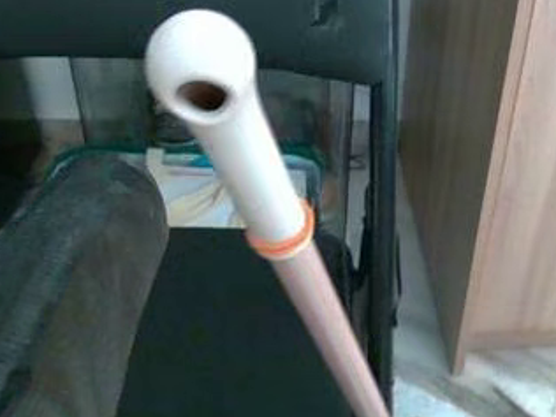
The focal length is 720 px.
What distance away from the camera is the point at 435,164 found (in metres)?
1.03

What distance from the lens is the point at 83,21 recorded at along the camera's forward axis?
500 mm

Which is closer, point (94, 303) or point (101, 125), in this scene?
point (94, 303)

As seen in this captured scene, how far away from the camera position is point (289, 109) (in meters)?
1.03

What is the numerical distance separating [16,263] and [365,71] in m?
0.44

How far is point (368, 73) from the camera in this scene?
49.4 cm

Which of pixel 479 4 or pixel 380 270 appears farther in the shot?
pixel 479 4

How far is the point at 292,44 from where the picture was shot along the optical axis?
49.7 cm

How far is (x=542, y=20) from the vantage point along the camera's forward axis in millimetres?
656

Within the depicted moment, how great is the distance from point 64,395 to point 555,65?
701 millimetres

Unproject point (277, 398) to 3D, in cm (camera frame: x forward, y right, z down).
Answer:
(49.1, 0.0, 12.7)

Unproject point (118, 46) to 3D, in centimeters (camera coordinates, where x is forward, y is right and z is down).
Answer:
(50.4, -11.1, -11.4)

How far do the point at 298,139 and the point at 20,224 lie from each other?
957 mm

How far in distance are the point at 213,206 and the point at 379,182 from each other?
42.1 centimetres

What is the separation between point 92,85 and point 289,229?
2.815ft

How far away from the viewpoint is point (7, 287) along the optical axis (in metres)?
0.07

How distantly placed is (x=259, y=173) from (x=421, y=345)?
33.69 inches

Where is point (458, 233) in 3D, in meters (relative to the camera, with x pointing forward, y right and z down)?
(0.913, 0.233, 0.031)

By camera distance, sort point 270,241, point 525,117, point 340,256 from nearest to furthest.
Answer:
point 270,241 < point 340,256 < point 525,117

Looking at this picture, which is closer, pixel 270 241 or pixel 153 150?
pixel 270 241

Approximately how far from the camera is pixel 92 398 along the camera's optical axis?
0.08m

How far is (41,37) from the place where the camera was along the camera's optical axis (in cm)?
50.3

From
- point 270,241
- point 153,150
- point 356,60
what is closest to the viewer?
point 270,241
